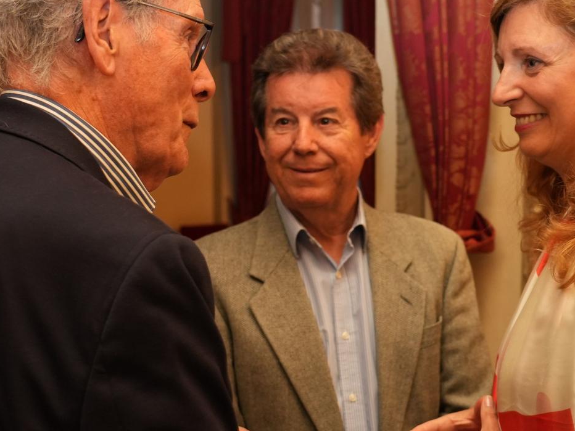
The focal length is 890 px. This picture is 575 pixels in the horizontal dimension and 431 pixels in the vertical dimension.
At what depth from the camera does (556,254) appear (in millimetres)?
1298

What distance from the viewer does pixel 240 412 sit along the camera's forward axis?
1.77 metres

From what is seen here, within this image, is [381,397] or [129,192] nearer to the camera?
[129,192]

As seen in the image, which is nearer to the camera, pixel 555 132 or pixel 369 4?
pixel 555 132

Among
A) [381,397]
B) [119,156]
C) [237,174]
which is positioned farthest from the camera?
[237,174]

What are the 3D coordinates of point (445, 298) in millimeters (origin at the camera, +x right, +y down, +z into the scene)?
(343, 180, 1920)

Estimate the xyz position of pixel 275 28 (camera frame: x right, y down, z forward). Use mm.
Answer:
(-85, -1424, 6936)

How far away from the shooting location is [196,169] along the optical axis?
6564 millimetres

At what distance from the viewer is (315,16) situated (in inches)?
288

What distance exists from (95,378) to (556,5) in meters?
0.90

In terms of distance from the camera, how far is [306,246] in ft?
6.20

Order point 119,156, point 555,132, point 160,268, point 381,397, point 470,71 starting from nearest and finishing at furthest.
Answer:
point 160,268 < point 119,156 < point 555,132 < point 381,397 < point 470,71

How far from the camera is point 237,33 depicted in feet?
20.7

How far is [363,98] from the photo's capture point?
6.18 ft

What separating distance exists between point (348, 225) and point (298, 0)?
5.60m

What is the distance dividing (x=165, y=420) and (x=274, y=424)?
2.75 feet

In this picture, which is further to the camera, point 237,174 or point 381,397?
point 237,174

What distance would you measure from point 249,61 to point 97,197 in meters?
5.68

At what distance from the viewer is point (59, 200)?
3.24 feet

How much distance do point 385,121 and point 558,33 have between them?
1.15 meters

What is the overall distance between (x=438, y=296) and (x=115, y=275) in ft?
3.61

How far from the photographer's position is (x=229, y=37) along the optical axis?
6240 mm

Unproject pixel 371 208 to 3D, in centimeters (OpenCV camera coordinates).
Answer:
(19, -1, 203)
